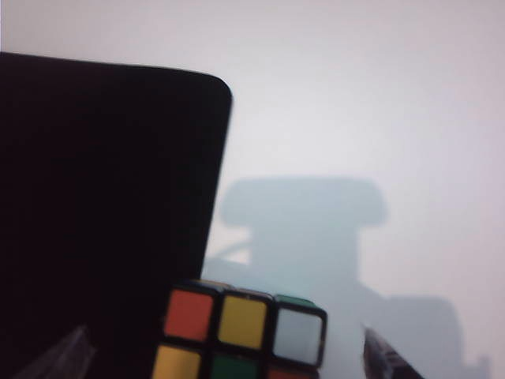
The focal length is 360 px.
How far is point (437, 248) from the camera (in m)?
0.186
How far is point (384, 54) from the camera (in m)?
0.215
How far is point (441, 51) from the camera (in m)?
0.213
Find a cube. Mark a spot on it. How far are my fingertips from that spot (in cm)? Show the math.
Where the fingertips would meet: at (223, 328), depth ≈ 9.6 cm
Cube: at (301, 321), depth ≈ 12.7 cm
Forward = object depth - fingertip depth = 12.7 - 9.6 = 3.1 cm
Right of the fingertips ≈ 2.4 cm
Down from the fingertips ≈ 1.0 cm
Distance = √(forward² + right² + down²) = √(3.1² + 2.4² + 1.0²) = 4.0 cm
